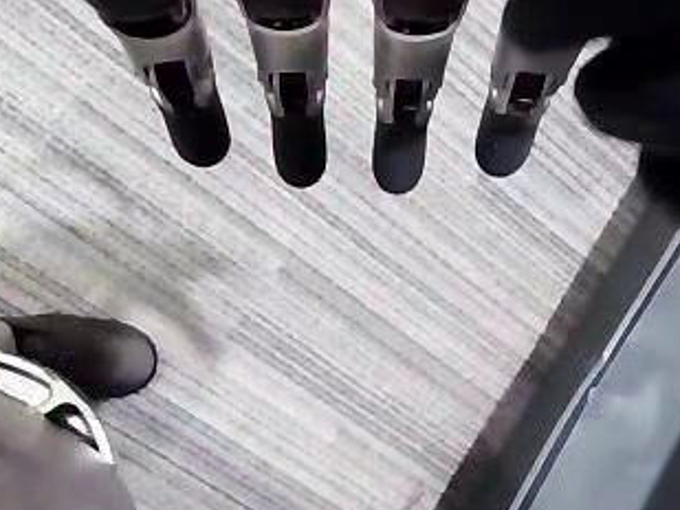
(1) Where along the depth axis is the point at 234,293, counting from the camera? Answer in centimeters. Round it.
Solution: Maybe 61 centimeters.
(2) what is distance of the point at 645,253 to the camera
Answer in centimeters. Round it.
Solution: It's about 63 centimeters away.
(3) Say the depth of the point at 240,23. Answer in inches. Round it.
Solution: Its depth is about 25 inches.
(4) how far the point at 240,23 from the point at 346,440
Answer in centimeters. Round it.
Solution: Best guess: 39 centimeters.
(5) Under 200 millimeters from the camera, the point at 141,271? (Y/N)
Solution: N.
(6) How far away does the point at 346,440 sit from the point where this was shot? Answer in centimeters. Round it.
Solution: The depth is 62 centimeters.
